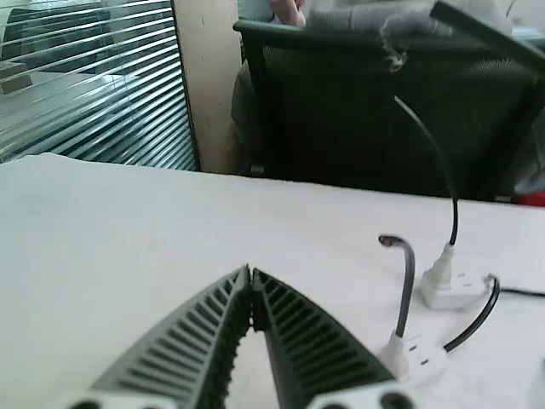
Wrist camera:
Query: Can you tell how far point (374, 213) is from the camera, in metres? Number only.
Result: 0.378
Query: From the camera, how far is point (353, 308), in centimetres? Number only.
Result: 28.9
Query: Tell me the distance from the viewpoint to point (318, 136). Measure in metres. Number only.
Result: 0.601
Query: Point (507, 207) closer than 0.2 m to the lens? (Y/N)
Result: N
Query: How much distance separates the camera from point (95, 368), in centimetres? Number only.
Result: 25.4
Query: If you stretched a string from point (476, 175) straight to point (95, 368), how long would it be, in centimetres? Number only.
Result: 58.7
